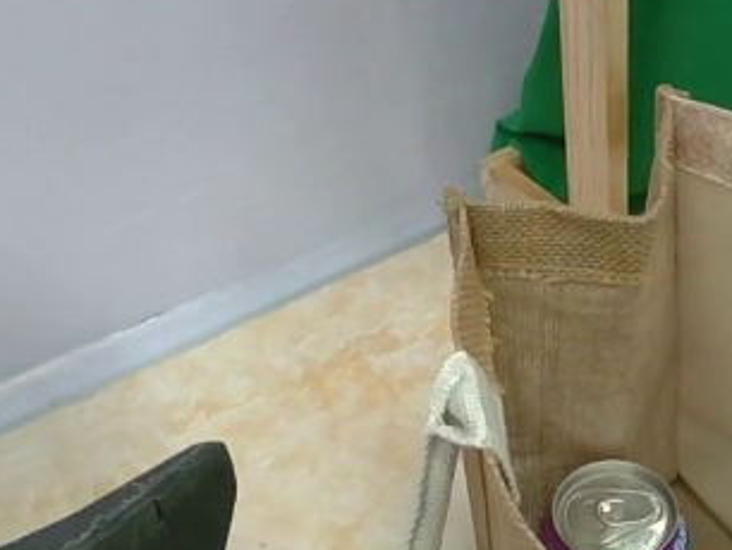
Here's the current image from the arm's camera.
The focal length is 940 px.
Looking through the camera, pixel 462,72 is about 730 millimeters away.
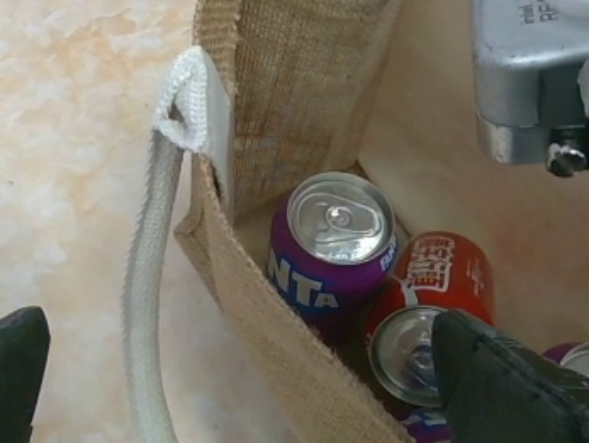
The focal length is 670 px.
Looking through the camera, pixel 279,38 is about 280 millimeters away.
